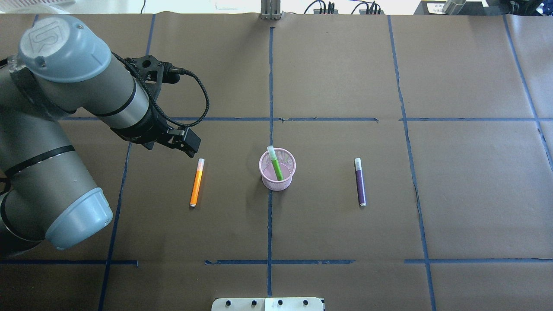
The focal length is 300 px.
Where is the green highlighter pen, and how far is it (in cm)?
(271, 150), 75.4 cm
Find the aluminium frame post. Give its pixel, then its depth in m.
(270, 9), 0.992 m
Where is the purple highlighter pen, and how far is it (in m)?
(360, 185), 0.816 m
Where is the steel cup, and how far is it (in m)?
(451, 7), 1.067 m
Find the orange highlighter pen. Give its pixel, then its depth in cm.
(200, 164), 84.1 cm
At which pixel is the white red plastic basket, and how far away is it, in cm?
(6, 6), 114.1 cm
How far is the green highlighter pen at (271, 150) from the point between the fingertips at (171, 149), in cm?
24.2
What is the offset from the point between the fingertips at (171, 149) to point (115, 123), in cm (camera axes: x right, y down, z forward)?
-1.3, -3.3, -19.1
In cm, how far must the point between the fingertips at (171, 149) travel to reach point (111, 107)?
23.0
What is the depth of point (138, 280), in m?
0.736
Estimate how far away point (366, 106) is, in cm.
91.7
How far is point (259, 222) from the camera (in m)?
0.789
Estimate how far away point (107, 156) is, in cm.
85.3
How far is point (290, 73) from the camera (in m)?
0.956
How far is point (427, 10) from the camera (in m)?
1.092
